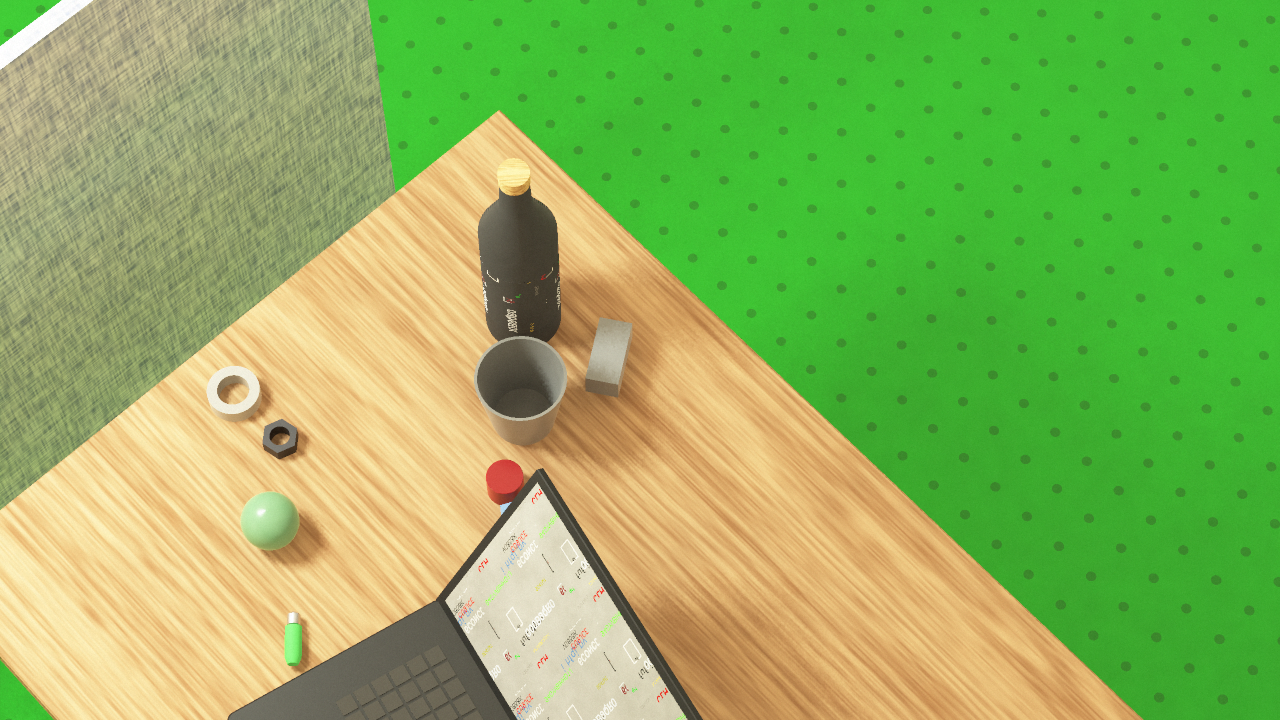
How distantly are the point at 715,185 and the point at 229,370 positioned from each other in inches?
41.28

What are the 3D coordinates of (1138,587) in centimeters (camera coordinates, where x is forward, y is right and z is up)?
(359.1, 60.5, -27.6)

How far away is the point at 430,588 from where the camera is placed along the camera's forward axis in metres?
2.857

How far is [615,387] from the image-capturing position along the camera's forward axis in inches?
115.08

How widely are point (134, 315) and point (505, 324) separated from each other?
605 mm

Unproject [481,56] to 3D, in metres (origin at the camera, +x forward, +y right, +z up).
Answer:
(3.901, -0.209, 0.400)

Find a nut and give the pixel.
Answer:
(276,430)

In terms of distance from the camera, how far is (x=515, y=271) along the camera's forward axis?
2807 mm

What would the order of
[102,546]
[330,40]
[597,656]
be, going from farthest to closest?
[330,40], [102,546], [597,656]

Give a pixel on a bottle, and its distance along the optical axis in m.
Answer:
[519, 259], 2.791 m

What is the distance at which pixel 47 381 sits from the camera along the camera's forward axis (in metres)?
3.296

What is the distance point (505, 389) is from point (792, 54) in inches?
43.87

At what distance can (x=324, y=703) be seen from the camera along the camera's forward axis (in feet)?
9.170

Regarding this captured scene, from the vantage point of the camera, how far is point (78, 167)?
301.5 centimetres

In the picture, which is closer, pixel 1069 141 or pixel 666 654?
pixel 666 654

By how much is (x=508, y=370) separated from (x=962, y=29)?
123.9cm

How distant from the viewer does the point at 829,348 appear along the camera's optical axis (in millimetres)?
3724

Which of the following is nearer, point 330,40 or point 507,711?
point 507,711

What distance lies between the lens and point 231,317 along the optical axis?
3525 mm
